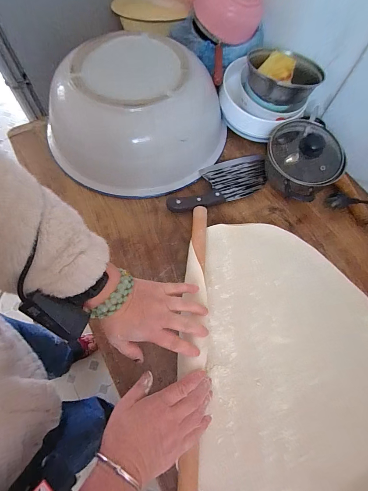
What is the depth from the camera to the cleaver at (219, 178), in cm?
52.0
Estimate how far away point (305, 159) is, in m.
0.463
